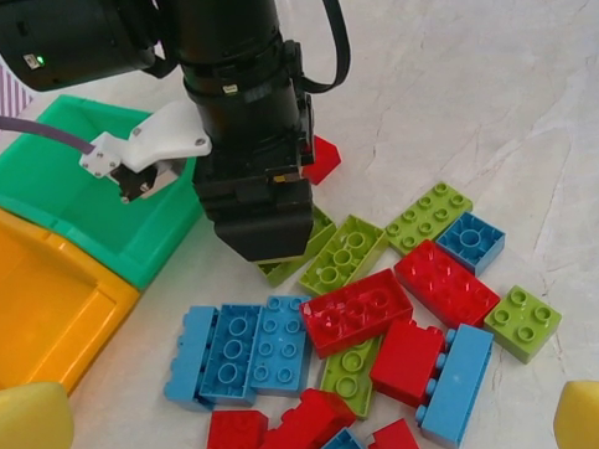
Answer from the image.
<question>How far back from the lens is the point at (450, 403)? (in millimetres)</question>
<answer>257 mm.</answer>
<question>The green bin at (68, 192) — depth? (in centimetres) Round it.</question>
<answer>About 48 cm.</answer>
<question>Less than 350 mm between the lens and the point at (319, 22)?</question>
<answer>nope</answer>
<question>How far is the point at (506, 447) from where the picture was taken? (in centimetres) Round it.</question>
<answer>Estimated at 27 cm.</answer>
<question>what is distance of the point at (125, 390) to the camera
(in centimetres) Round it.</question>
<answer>35 cm, roughly.</answer>
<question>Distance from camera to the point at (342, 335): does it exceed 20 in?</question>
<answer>nope</answer>
